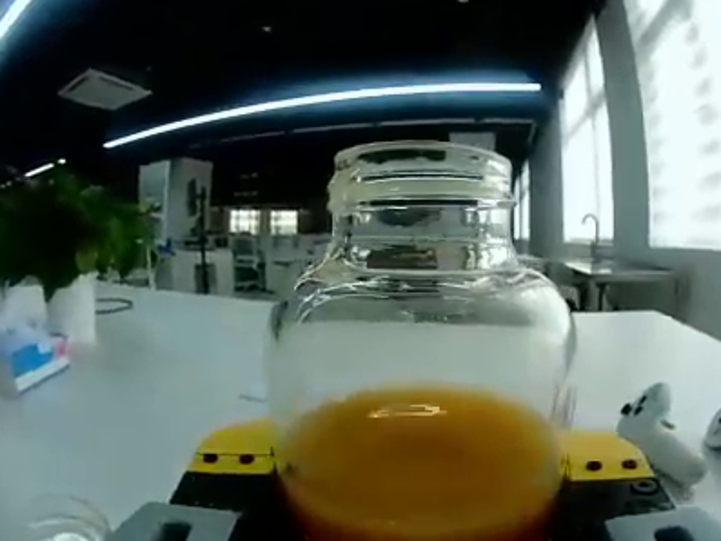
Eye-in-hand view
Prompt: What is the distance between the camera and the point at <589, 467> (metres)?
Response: I'd say 0.072 m.

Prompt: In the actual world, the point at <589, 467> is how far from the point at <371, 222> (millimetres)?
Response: The distance is about 77 mm.

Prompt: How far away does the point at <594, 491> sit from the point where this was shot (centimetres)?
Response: It's 6.3 cm away.

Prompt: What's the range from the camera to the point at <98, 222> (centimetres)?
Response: About 52.6 cm.

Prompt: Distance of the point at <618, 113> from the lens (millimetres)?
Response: I'd say 1914 mm.

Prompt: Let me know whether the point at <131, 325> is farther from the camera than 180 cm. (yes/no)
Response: no

